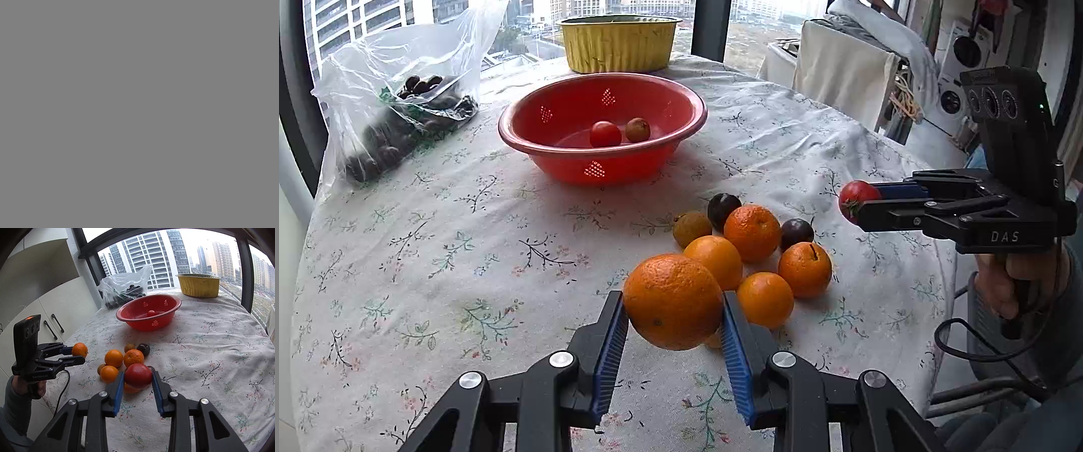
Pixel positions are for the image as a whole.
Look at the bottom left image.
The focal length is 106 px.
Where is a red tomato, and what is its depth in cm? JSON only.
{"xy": [138, 375], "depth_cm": 10.9}
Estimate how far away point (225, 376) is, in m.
0.128
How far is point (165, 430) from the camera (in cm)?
11.0
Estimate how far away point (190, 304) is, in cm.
34.8
